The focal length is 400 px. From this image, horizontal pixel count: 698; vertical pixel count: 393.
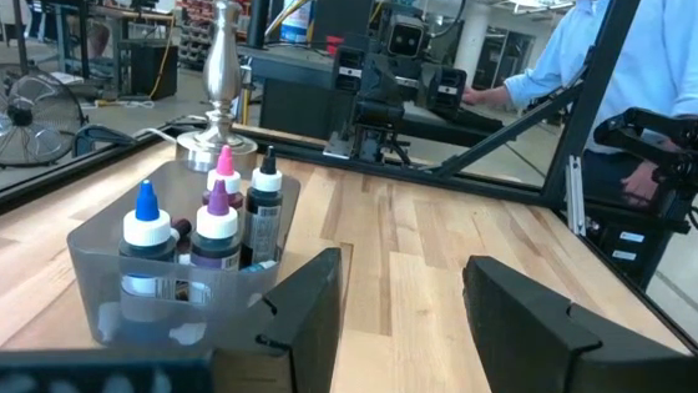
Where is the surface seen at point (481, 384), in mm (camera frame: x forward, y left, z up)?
(277, -93, -132)

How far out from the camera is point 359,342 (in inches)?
11.58

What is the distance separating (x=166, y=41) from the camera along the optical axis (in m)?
3.49

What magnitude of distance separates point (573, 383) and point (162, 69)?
3.96 meters

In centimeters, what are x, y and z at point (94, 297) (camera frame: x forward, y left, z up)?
(27.4, 16.9, -6.7)

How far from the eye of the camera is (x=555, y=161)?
69.3 cm

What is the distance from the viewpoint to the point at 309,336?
6.7 cm

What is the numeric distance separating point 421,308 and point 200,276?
0.581ft

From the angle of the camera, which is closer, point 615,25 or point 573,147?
point 615,25

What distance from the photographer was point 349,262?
15.29 inches

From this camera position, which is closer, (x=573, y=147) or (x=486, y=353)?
(x=486, y=353)

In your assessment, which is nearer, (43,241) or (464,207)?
(43,241)

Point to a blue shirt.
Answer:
[666,55]

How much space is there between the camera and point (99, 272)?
0.27 m

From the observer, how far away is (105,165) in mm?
517

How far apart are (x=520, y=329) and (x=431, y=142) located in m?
0.69

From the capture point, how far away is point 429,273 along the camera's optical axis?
1.260ft

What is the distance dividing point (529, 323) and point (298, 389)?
41mm
